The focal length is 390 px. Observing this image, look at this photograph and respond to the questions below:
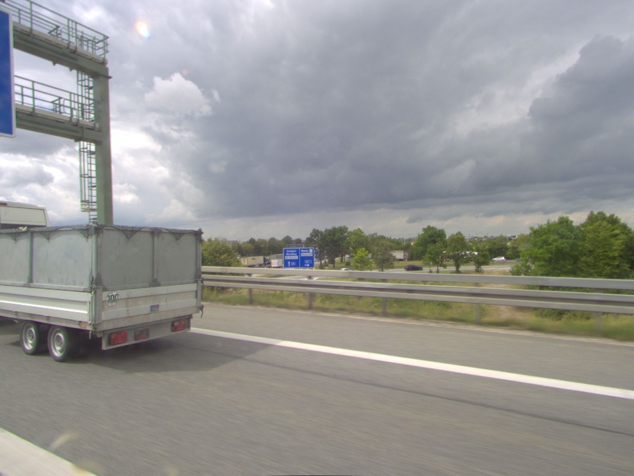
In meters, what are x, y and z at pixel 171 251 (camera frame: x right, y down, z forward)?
(-1.90, 0.17, 5.02)

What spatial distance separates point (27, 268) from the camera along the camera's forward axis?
545 centimetres

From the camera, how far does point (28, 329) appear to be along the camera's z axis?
24.1ft

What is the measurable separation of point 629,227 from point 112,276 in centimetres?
6301

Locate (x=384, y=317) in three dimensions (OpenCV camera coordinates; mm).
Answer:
(1511, 1737, 8763)

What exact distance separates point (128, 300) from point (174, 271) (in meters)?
0.76

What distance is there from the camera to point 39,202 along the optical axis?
7.78 m

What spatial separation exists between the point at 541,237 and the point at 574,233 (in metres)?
4.06

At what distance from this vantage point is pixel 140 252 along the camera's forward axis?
463cm

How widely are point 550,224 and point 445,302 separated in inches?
1951

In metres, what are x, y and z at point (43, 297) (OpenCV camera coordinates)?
(-3.74, 0.78, 5.24)

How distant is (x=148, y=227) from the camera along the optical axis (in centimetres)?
469

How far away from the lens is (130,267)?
14.7 ft

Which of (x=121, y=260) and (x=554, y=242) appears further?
(x=554, y=242)

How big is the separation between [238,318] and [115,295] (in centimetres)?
411

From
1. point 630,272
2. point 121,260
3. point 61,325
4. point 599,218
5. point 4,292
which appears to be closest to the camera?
point 121,260

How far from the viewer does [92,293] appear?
4.75 m

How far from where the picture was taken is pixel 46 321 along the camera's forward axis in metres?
5.23

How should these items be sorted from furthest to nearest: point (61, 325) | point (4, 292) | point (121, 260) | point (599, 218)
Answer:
point (599, 218) → point (4, 292) → point (61, 325) → point (121, 260)

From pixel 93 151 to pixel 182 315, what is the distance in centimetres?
1586

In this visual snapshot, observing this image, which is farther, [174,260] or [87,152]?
[87,152]

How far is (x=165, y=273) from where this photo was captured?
16.2 ft

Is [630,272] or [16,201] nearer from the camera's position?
[16,201]
